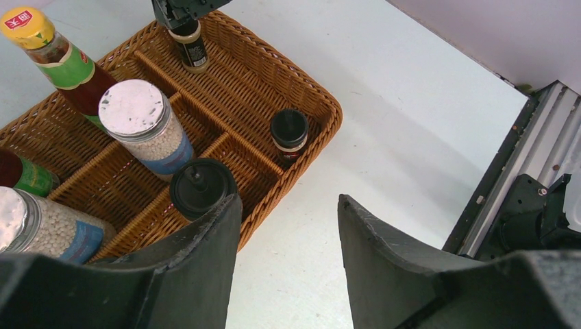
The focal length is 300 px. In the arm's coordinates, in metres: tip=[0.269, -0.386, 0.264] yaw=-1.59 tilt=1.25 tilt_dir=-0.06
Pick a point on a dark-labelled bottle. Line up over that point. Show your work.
Dark-labelled bottle: at (81, 80)
Where the gripper would land: (269, 247)
Gap right in the picture ≈ -0.188 m
Gap up in the picture ≈ 0.140 m
Picture right, in the arm's axes = (cos(yaw), sin(yaw)) = (cos(-1.59), sin(-1.59)) = (-0.019, -1.000)
Picture up, in the arm's axes = (-sin(yaw), cos(yaw)) = (1.000, -0.019)
Move = gap right · picture right + gap up · picture up = -0.188 · (-0.019, -1.000) + 0.140 · (1.000, -0.019) = (0.144, 0.185) m
New position = tip + move = (0.269, -0.386) + (0.144, 0.185) = (0.413, -0.201) m
Length of the move = √(0.144² + 0.185²) = 0.234 m
Lined up to begin with (within 0.02 m)? 0.234 ≥ 0.02, so no
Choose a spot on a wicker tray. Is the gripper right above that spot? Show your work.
Wicker tray: at (227, 101)
Where the gripper would land: (269, 247)
Gap right in the picture ≈ -0.067 m
Gap up in the picture ≈ 0.209 m
Picture right, in the arm's axes = (cos(yaw), sin(yaw)) = (cos(-1.59), sin(-1.59)) = (-0.019, -1.000)
Picture up, in the arm's axes = (-sin(yaw), cos(yaw)) = (1.000, -0.019)
Move = gap right · picture right + gap up · picture up = -0.067 · (-0.019, -1.000) + 0.209 · (1.000, -0.019) = (0.210, 0.063) m
New position = tip + move = (0.269, -0.386) + (0.210, 0.063) = (0.479, -0.323) m
Length of the move = √(0.210² + 0.063²) = 0.219 m
Lined up (within 0.02 m)? 0.219 ≥ 0.02, so no
